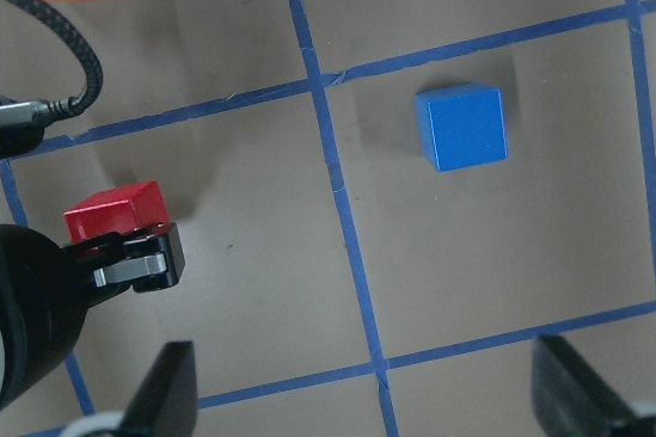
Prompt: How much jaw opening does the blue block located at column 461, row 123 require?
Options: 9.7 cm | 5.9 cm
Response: 5.9 cm

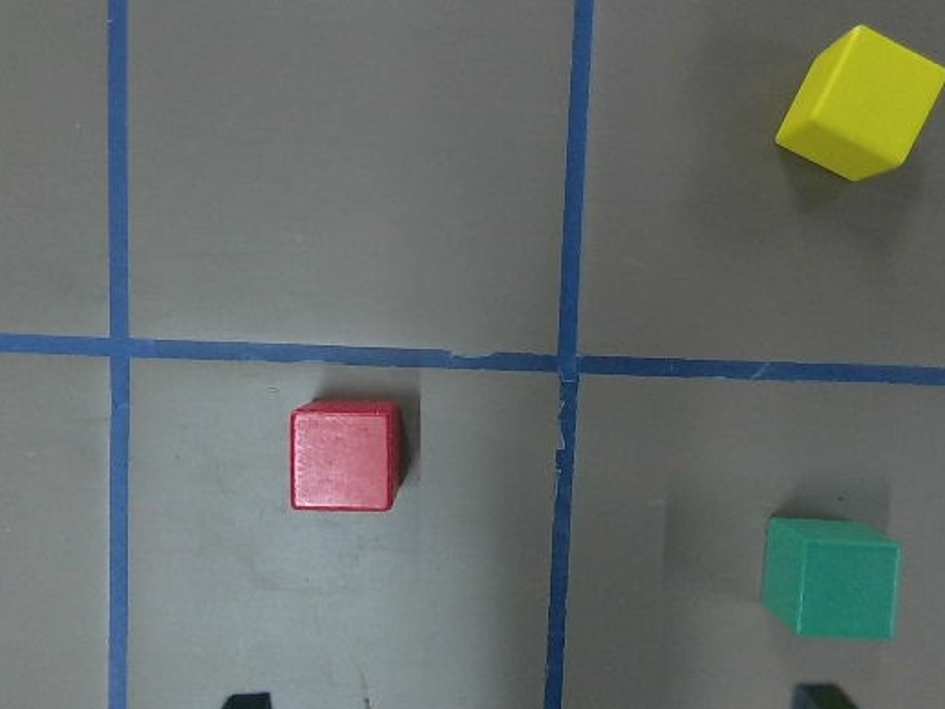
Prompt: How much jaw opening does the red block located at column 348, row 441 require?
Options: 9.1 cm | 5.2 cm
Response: 5.2 cm

